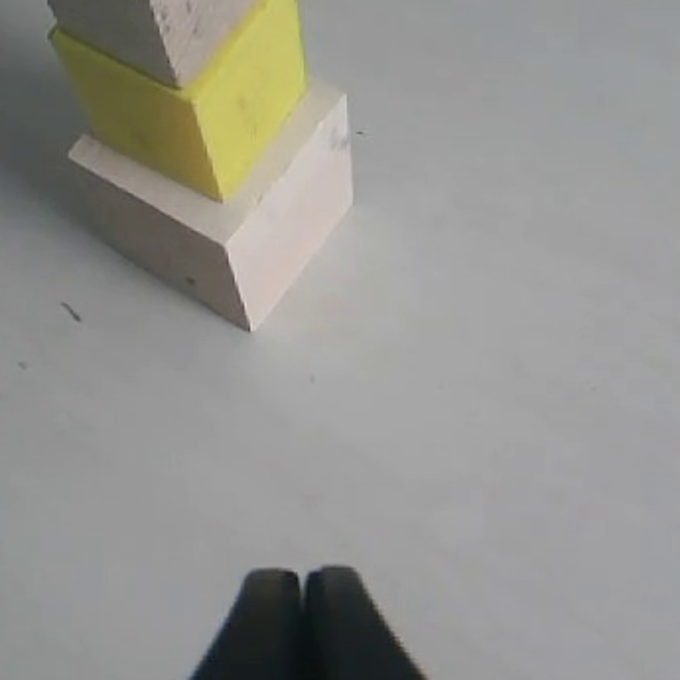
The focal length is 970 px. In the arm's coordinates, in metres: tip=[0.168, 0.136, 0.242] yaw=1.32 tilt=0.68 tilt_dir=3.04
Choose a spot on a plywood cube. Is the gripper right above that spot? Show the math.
Plywood cube: pixel (156, 0)
Going straight down, the gripper lands at: (365, 676)
Gap right in the image ≈ -0.052 m
Gap up in the image ≈ 0.180 m
Image right, in the arm's axes = (cos(yaw), sin(yaw)) = (cos(1.32), sin(1.32)) = (0.248, 0.969)
Image up, in the arm's axes = (-sin(yaw), cos(yaw)) = (-0.969, 0.248)
Move = gap right · image right + gap up · image up = -0.052 · (0.248, 0.969) + 0.180 · (-0.969, 0.248) = (-0.187, -0.006) m
Goal = tip + move = (0.168, 0.136) + (-0.187, -0.006) = (-0.019, 0.130) m
Distance to move = √((-0.187)² + (-0.006)²) = 0.187 m
Lined up (within 0.02 m)? 0.187 ≥ 0.02, so no
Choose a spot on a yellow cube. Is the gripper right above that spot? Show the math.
Yellow cube: pixel (204, 133)
Going straight down, the gripper lands at: (365, 676)
Gap right in the image ≈ -0.048 m
Gap up in the image ≈ 0.170 m
Image right, in the arm's axes = (cos(yaw), sin(yaw)) = (cos(1.32), sin(1.32)) = (0.248, 0.969)
Image up, in the arm's axes = (-sin(yaw), cos(yaw)) = (-0.969, 0.248)
Move = gap right · image right + gap up · image up = -0.048 · (0.248, 0.969) + 0.170 · (-0.969, 0.248) = (-0.177, -0.004) m
Goal = tip + move = (0.168, 0.136) + (-0.177, -0.004) = (-0.009, 0.132) m
Distance to move = √((-0.177)² + (-0.004)²) = 0.177 m
Lined up (within 0.02 m)? 0.177 ≥ 0.02, so no
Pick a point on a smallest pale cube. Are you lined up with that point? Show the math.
Smallest pale cube: pixel (235, 253)
Going straight down, the gripper lands at: (365, 676)
Gap right in the image ≈ -0.045 m
Gap up in the image ≈ 0.152 m
Image right, in the arm's axes = (cos(yaw), sin(yaw)) = (cos(1.32), sin(1.32)) = (0.248, 0.969)
Image up, in the arm's axes = (-sin(yaw), cos(yaw)) = (-0.969, 0.248)
Move = gap right · image right + gap up · image up = -0.045 · (0.248, 0.969) + 0.152 · (-0.969, 0.248) = (-0.158, -0.006) m
Goal = tip + move = (0.168, 0.136) + (-0.158, -0.006) = (0.010, 0.130) m
Distance to move = √((-0.158)² + (-0.006)²) = 0.158 m
Lined up (within 0.02 m)? 0.158 ≥ 0.02, so no
